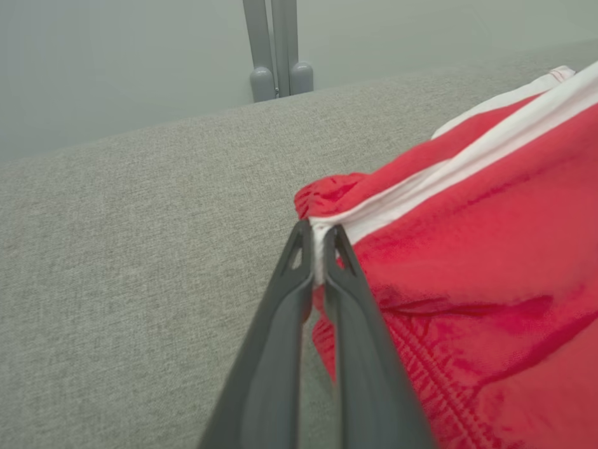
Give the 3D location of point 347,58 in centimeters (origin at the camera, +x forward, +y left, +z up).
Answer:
(53.9, -8.7, 29.6)

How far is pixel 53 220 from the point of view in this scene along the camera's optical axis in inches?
7.23

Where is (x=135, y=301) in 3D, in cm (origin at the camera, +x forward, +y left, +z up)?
(15.1, 7.8, -3.7)

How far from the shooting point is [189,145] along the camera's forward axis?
0.727ft

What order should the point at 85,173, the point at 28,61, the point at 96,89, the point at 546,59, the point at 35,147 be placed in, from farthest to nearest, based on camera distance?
the point at 35,147
the point at 96,89
the point at 28,61
the point at 546,59
the point at 85,173

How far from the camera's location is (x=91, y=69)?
0.442 metres

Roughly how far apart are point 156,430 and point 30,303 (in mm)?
93

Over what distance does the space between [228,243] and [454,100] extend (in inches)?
8.23

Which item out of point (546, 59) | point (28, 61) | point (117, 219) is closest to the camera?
point (117, 219)

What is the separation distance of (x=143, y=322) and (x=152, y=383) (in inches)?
1.09

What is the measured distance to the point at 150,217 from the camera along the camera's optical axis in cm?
18.1

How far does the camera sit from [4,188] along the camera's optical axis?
207 millimetres

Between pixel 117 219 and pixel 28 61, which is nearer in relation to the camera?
pixel 117 219

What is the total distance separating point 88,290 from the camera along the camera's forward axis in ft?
0.509

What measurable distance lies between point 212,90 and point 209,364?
0.497 meters

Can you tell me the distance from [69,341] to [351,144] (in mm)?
189

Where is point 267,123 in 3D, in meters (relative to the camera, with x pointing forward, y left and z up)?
(0.233, 0.024, 0.077)

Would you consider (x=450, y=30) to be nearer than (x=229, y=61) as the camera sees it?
No

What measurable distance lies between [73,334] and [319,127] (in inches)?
7.43

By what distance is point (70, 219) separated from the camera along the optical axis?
7.21 inches

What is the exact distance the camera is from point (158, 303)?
15.0 cm

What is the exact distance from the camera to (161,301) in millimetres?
150
